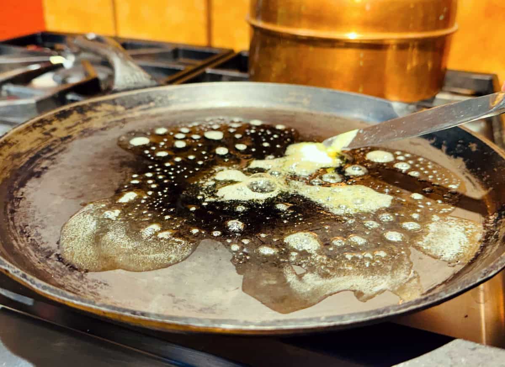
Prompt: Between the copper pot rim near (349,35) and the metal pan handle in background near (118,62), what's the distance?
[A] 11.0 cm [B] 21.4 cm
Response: [B]

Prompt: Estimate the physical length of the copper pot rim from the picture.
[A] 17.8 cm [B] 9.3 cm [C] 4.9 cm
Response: [A]

